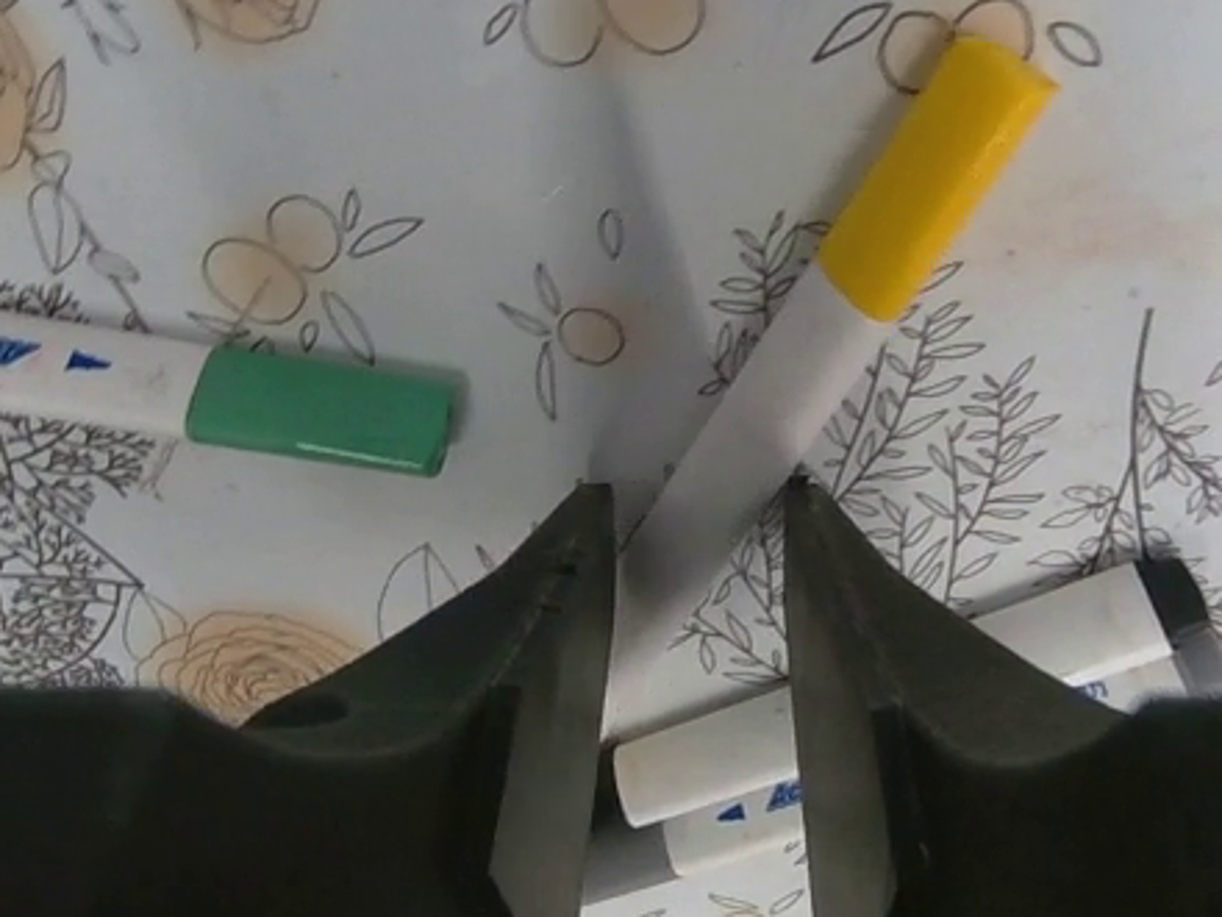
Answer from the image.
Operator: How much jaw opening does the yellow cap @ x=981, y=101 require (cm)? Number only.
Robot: 1.2
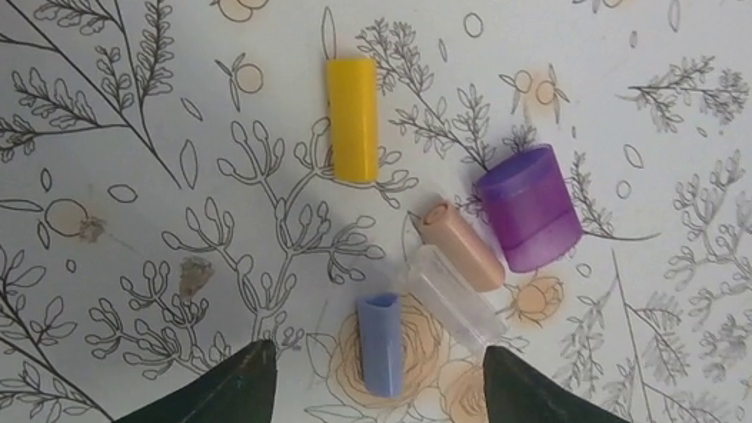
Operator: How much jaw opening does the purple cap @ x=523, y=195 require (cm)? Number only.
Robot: 2.4
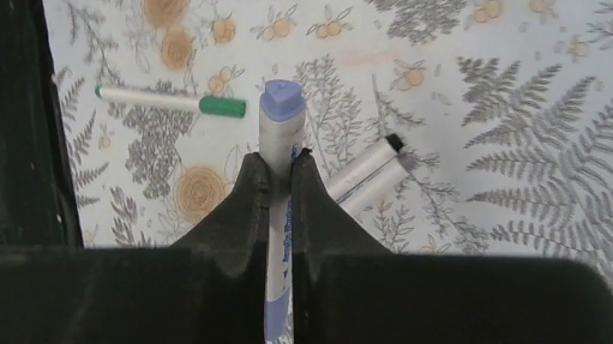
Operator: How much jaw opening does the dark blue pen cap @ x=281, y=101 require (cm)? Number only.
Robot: 1.3
